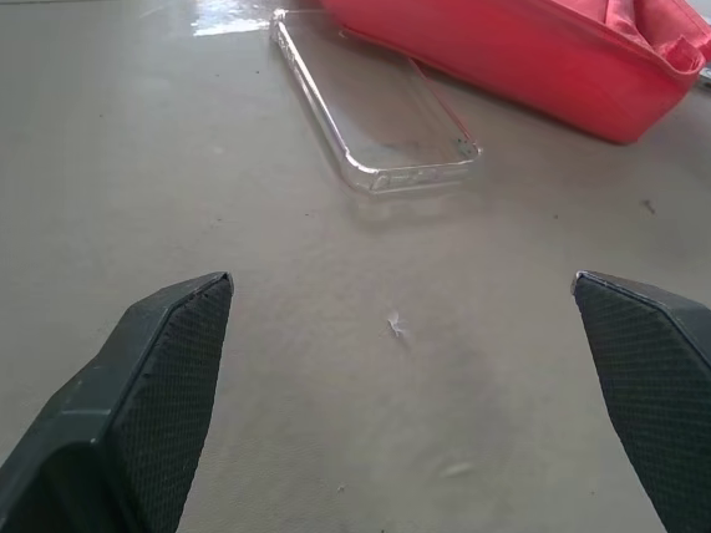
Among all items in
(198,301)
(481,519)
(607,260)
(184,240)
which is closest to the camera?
(198,301)

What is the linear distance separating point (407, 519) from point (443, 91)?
0.602ft

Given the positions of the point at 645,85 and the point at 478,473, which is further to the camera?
the point at 645,85

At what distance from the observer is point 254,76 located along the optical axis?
194mm

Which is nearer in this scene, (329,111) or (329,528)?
(329,528)

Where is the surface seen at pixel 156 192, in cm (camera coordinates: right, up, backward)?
(-6.0, 2.2, -14.7)

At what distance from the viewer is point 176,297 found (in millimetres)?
81

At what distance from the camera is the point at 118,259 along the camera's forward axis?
0.427 feet

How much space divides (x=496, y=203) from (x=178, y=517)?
14.9 centimetres

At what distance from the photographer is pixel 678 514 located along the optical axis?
0.068 metres

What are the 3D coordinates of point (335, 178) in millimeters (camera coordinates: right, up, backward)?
(-7, 31, -171)

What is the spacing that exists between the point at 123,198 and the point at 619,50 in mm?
199

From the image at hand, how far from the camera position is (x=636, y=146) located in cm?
23.6

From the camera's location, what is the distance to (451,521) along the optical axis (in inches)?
4.34

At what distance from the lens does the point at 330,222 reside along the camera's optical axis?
158 millimetres

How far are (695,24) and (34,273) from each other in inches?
11.70

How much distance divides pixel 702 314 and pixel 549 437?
68 mm

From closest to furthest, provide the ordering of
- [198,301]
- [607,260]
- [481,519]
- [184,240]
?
[198,301] → [481,519] → [184,240] → [607,260]

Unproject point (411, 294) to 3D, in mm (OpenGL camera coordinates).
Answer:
(17, -8, -148)

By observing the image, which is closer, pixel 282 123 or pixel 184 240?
pixel 184 240

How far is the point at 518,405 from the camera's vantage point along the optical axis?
132mm

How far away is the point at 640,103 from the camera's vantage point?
0.699ft

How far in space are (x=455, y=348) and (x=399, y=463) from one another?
3.8cm
